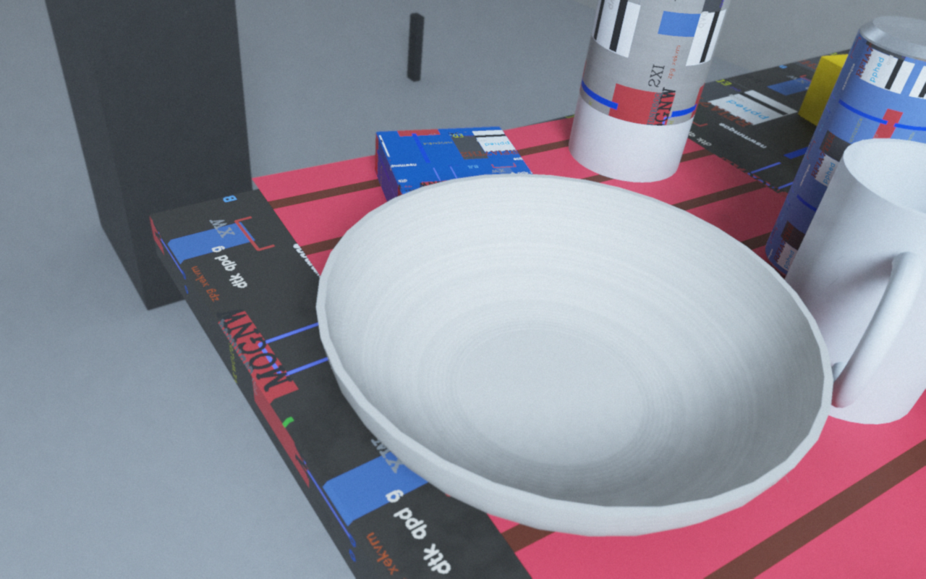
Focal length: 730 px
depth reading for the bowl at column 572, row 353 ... 33.3 cm.
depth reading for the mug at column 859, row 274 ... 28.8 cm.
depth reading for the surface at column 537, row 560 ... 25.4 cm.
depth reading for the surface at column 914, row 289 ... 25.6 cm.
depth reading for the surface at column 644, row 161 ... 46.5 cm.
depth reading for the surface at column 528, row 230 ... 36.2 cm.
